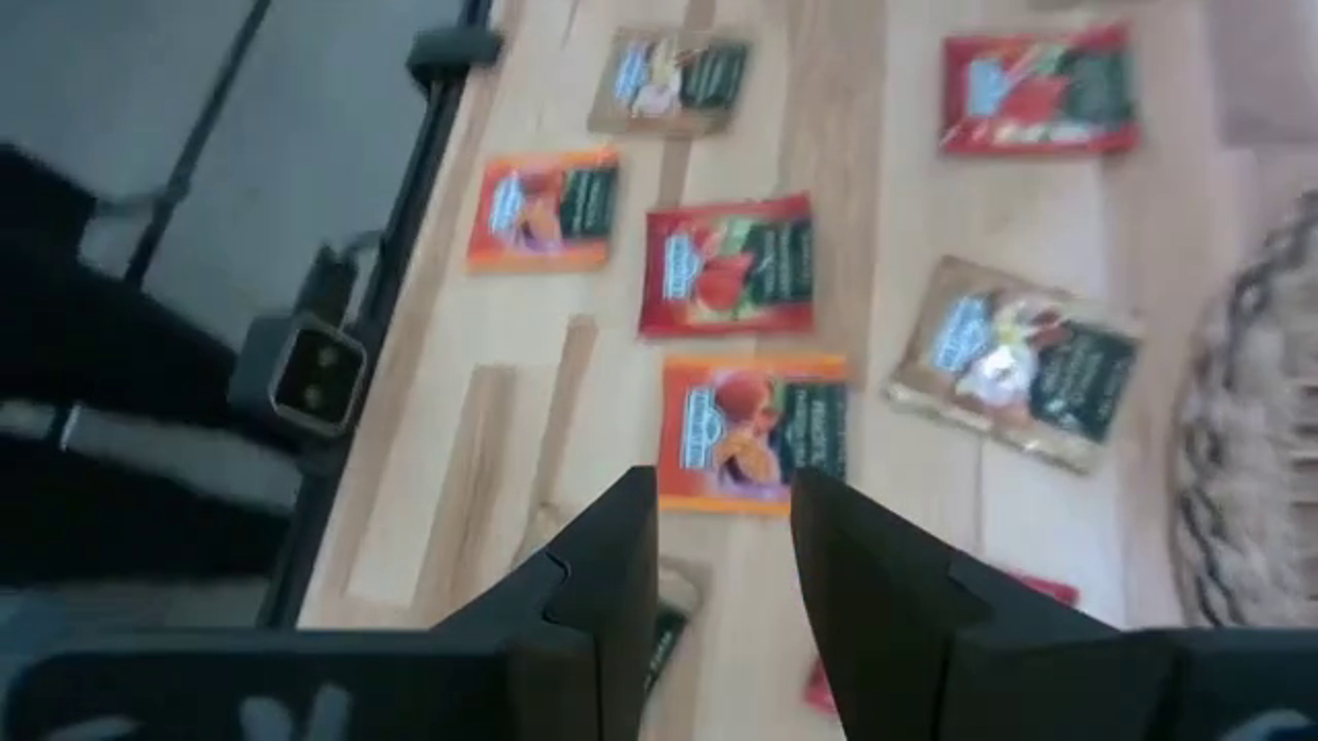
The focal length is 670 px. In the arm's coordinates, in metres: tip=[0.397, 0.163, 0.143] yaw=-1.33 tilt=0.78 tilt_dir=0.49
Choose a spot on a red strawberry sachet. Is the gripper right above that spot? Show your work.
Red strawberry sachet: at (730, 250)
Spot straight below the gripper: (787, 580)
Gap right in the image ≈ -0.016 m
Gap up in the image ≈ 0.143 m
Image right, in the arm's axes = (cos(yaw), sin(yaw)) = (cos(-1.33), sin(-1.33)) = (0.238, -0.971)
Image up, in the arm's axes = (-sin(yaw), cos(yaw)) = (0.971, 0.238)
Move = gap right × image right + gap up × image up = -0.016 × (0.238, -0.971) + 0.143 × (0.971, 0.238) = (0.135, 0.050) m
Goal = tip + move = (0.397, 0.163) + (0.135, 0.050) = (0.532, 0.213) m
Length of the move = √(0.135² + 0.050²) = 0.144 m
Lined up (within 0.02 m)? 0.144 ≥ 0.02, so no
